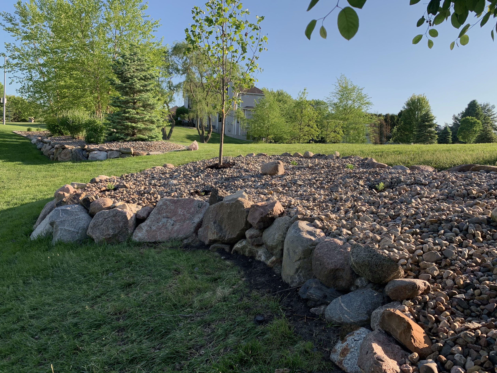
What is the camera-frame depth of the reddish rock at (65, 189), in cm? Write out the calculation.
Opposite edges: (55, 192), (75, 190)
Real size across the view ≈ 34.2 cm
Size in the image = sqrt((75 - 55)^2 + (192 - 190)^2) = 20 px
Focal length ≈ 300 px
Depth = focal length * real size / size in the image = 300 * 34.2 / 20 = 513.0 cm
